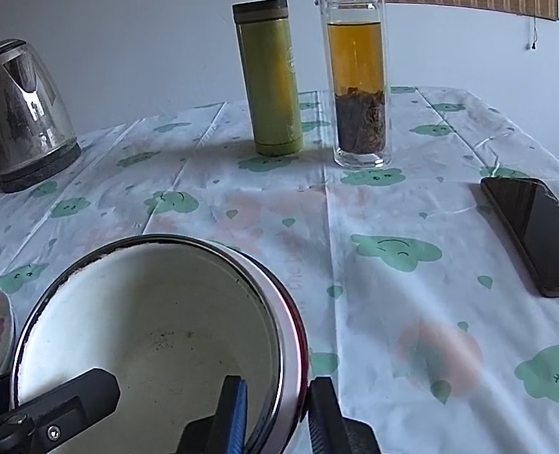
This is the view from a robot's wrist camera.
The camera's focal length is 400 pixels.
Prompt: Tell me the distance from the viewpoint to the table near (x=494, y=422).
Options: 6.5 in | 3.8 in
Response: 6.5 in

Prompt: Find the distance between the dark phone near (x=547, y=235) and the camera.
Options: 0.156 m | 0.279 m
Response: 0.279 m

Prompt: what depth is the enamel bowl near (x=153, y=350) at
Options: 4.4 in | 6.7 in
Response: 6.7 in

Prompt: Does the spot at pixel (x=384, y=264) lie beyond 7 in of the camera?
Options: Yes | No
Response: Yes

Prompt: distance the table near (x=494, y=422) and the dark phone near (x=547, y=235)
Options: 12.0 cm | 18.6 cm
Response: 18.6 cm

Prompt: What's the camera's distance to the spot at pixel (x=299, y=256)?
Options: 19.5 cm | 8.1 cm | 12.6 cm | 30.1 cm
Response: 30.1 cm

